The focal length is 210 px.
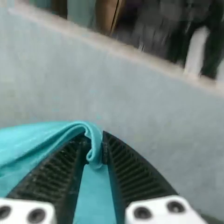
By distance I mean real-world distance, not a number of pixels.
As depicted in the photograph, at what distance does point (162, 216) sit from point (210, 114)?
1.002ft

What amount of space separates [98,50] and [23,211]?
0.306m

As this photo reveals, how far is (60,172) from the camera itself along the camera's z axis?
9.7 centimetres

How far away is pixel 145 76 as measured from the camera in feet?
1.132

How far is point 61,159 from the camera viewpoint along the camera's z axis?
0.106 metres

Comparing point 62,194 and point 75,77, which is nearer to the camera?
point 62,194

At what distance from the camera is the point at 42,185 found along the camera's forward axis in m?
0.089

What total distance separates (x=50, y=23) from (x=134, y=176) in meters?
0.329

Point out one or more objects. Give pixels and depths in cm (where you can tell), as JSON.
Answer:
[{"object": "table", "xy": [56, 79], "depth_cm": 31.7}, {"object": "teal shirt", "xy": [18, 145]}]

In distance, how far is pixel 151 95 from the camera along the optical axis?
335 mm

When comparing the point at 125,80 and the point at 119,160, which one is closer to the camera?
the point at 119,160

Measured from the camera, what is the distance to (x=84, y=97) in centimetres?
31.5

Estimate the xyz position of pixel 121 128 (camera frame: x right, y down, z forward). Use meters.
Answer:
(0.014, 0.023, 0.309)

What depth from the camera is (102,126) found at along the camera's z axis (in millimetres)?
305

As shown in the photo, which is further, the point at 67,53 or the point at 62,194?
the point at 67,53

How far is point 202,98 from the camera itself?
0.349 meters

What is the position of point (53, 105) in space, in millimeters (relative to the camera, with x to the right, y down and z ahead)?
(-85, -9, 303)

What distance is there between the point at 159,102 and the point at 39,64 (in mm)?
195
